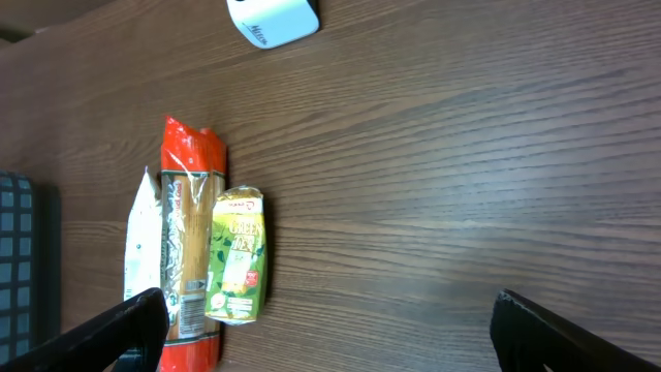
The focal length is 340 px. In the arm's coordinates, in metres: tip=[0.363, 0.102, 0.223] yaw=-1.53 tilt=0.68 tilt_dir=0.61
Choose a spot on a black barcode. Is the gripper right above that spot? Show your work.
Black barcode: pixel (191, 315)
Going straight down, the gripper lands at: (430, 253)
Gap right in the image ≈ -0.241 m
Gap up in the image ≈ -0.070 m
Image right, in the arm's axes = (cos(yaw), sin(yaw)) = (cos(-1.53), sin(-1.53)) = (0.041, -0.999)
Image up, in the arm's axes = (-sin(yaw), cos(yaw)) = (0.999, 0.041)
Move = gap right · image right + gap up · image up = -0.241 · (0.041, -0.999) + (-0.070) · (0.999, 0.041) = (-0.080, 0.238) m
Target = tip + move = (0.363, 0.102) + (-0.080, 0.238) = (0.283, 0.340) m
Distance to move = √((-0.080)² + 0.238²) = 0.251 m
Lined up (within 0.02 m)? 0.251 ≥ 0.02, so no
